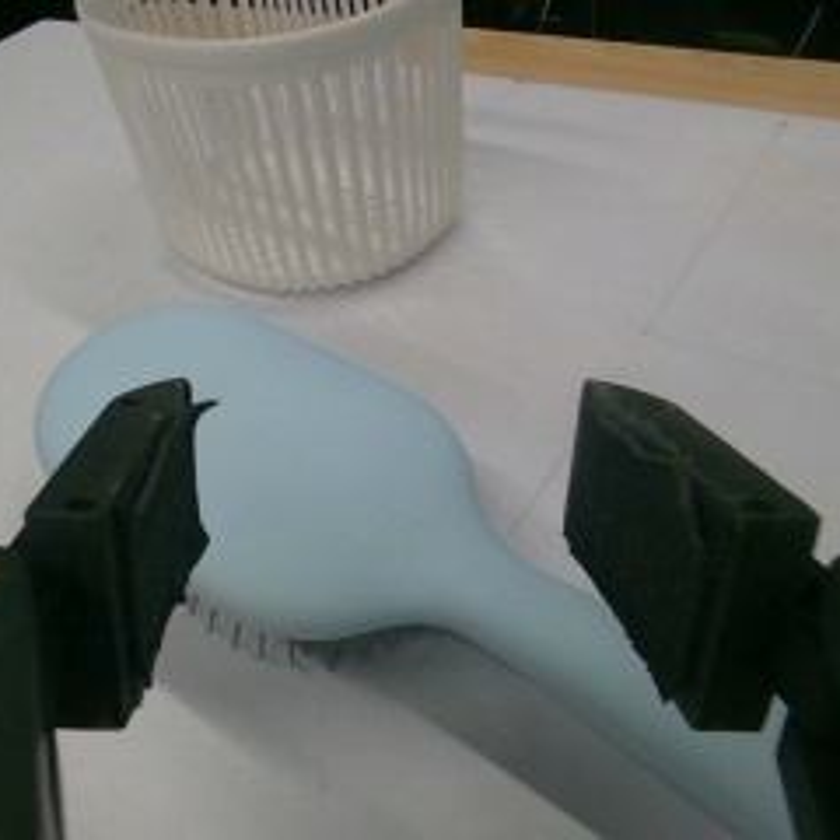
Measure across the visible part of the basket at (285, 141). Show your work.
True size: about 11.4 cm
Edges: (131, 145), (460, 145)
Size in pixels = 460 - 131 = 329 px
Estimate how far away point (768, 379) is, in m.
0.212
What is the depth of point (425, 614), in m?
0.153
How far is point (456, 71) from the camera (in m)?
0.240
